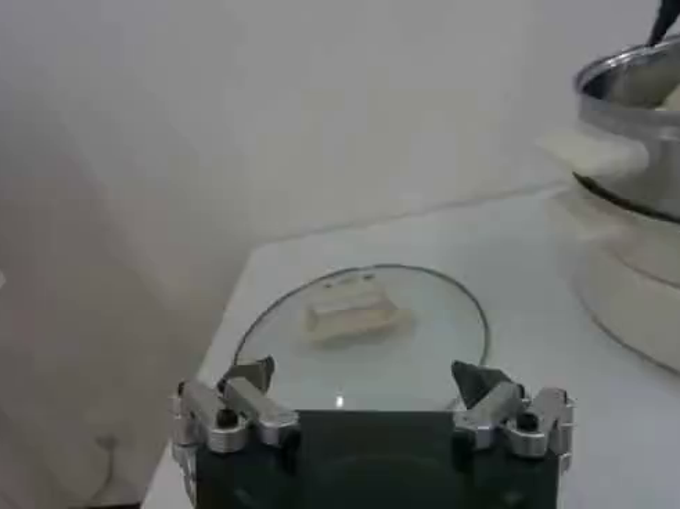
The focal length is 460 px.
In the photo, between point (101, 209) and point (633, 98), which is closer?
point (633, 98)

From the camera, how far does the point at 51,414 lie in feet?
3.622

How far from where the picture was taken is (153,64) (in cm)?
65.8

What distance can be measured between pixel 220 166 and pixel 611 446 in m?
0.624

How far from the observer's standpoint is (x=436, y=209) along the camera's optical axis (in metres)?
0.727

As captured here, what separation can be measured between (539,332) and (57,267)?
0.848 m

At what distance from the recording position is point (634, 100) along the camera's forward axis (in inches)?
17.02

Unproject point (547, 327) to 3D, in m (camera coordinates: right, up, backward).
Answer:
(0.208, -0.073, -0.455)

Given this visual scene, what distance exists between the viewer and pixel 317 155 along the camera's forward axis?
2.309 ft

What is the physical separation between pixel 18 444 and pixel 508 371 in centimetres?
130.8

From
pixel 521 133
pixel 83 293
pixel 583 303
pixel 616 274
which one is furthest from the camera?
pixel 83 293

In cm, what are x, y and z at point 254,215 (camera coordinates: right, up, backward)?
(-14.4, 6.6, -76.8)

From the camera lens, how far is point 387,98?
65.0 centimetres

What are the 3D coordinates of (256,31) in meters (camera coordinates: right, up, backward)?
(-0.113, 0.305, -0.621)

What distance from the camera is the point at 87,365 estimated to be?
1.002 m

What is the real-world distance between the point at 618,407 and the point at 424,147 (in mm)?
436

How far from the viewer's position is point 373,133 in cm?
67.8

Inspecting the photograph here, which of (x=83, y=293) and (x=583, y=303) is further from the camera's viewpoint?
(x=83, y=293)

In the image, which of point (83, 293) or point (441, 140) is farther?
point (83, 293)

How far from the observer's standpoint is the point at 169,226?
2.612 ft

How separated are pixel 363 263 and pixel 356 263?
0.036 feet

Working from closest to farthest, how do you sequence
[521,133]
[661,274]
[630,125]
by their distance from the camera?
[630,125] → [661,274] → [521,133]

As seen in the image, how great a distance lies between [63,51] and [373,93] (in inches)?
17.92
